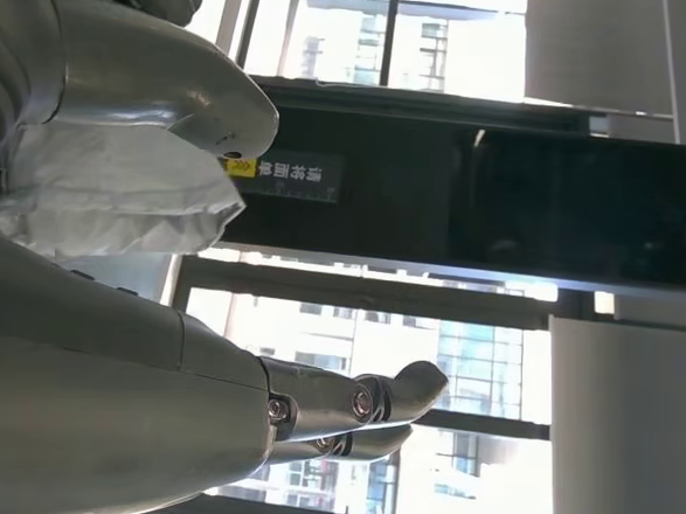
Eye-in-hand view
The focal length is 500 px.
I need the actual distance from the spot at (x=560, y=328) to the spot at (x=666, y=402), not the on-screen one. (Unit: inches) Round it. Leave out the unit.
15
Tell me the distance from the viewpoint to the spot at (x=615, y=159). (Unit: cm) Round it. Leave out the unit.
42
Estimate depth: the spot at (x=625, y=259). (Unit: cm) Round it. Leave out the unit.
41
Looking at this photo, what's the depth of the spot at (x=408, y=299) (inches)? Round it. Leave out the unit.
86
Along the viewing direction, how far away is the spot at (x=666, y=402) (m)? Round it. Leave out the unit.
1.66
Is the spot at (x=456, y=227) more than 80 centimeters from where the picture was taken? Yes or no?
No.
